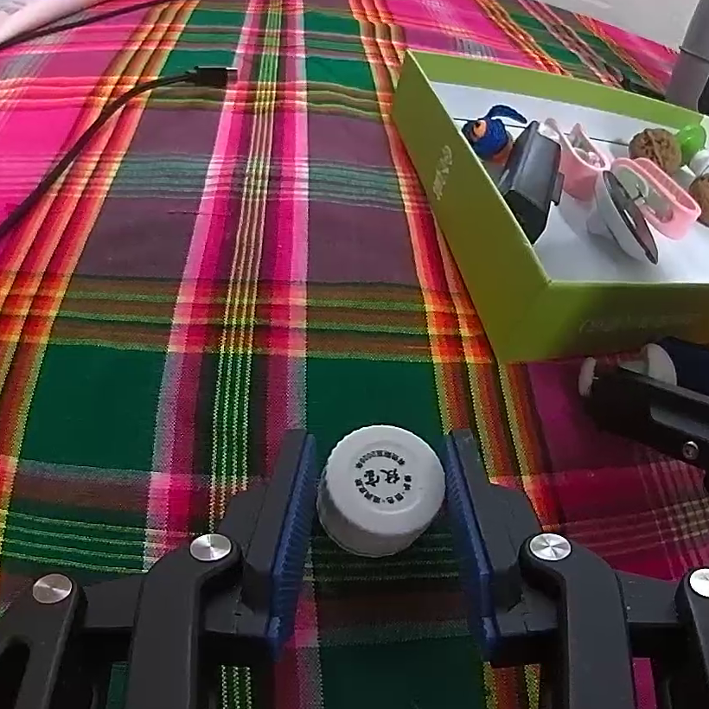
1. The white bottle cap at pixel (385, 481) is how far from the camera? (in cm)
10.9 cm
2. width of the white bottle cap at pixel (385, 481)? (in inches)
1.0 in
